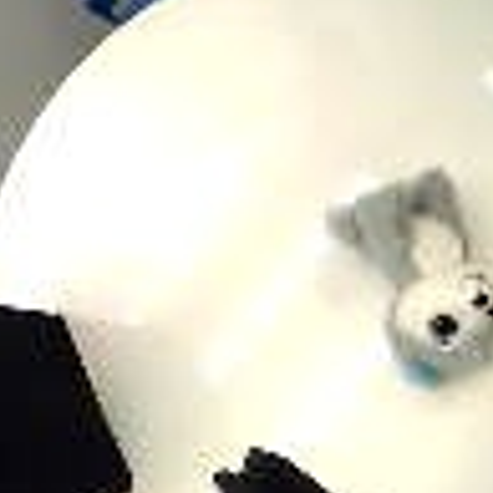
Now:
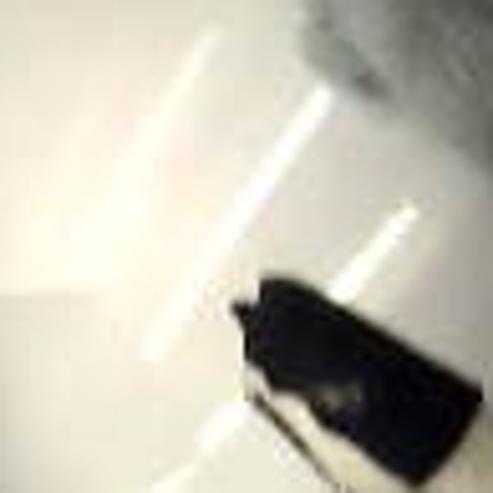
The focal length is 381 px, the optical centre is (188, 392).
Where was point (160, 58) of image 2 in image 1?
[287, 228]
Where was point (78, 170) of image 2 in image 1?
[246, 263]
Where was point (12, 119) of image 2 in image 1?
[208, 231]
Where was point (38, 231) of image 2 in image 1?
[220, 284]
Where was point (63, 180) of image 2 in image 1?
[238, 266]
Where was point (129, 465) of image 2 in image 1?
[254, 384]
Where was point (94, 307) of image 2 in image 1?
[247, 318]
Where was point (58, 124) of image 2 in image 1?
[237, 242]
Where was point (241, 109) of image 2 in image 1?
[315, 255]
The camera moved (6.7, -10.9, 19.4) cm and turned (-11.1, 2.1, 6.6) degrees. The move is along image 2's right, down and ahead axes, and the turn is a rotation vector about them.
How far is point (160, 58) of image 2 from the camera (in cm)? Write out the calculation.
Match in image 1: (287, 228)
Lens distortion: too large to triangulate
Depth ≈ 9.7 cm
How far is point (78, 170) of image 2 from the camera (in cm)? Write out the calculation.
Match in image 1: (246, 263)
Lens distortion: too large to triangulate
Depth ≈ 12.8 cm
